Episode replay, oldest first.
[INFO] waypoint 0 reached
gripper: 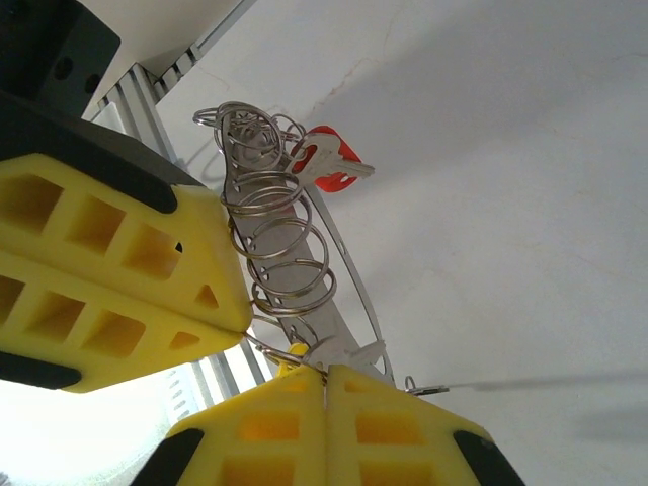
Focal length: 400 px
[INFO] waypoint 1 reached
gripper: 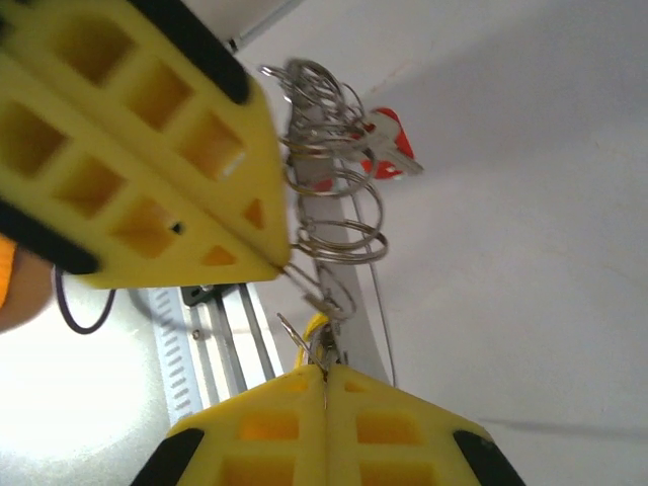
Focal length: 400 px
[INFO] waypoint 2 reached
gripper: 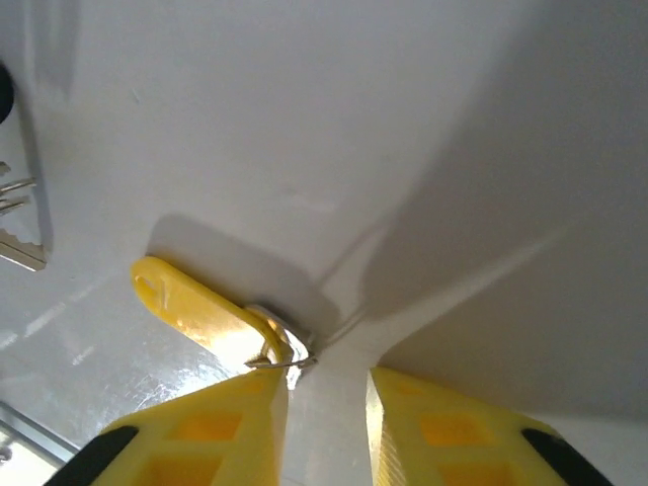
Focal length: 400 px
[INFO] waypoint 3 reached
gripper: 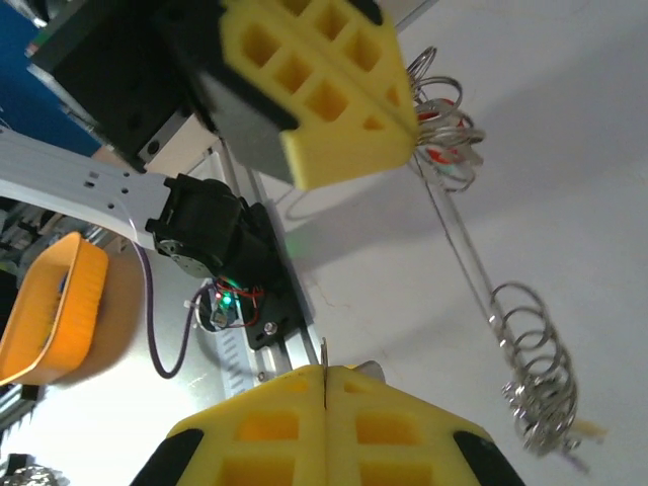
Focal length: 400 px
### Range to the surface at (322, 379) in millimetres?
Estimated at 82 millimeters.

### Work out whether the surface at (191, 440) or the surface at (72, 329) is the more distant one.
I'd go with the surface at (72, 329).

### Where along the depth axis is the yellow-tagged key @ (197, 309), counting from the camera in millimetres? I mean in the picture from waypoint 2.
It's about 101 millimeters away.

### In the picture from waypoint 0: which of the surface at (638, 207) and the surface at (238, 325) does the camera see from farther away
the surface at (638, 207)

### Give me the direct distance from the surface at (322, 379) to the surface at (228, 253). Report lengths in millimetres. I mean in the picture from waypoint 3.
Around 331 millimeters.

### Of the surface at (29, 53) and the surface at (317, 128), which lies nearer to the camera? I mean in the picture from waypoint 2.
That's the surface at (317, 128).

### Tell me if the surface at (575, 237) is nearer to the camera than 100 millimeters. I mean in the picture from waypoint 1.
no

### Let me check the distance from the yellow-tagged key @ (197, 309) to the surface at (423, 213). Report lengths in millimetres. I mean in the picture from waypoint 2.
roughly 63 millimeters

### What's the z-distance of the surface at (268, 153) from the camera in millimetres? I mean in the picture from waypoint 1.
I'd estimate 77 millimeters.

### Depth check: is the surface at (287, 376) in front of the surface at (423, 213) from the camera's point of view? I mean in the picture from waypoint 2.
no

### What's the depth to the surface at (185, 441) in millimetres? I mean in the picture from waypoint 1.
The depth is 60 millimeters.

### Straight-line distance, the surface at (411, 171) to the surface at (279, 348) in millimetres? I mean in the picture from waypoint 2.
Roughly 54 millimeters.

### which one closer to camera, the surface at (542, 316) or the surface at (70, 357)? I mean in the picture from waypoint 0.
The surface at (70, 357) is nearer.

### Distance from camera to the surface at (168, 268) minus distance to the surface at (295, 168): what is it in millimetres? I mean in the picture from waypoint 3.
Around 480 millimeters deeper.

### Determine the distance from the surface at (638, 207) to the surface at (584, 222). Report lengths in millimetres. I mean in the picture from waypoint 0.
About 31 millimeters apart.

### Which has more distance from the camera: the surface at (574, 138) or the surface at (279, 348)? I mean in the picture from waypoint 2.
The more distant is the surface at (279, 348).

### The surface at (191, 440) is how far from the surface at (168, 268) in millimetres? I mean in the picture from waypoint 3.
They're about 577 millimeters apart.

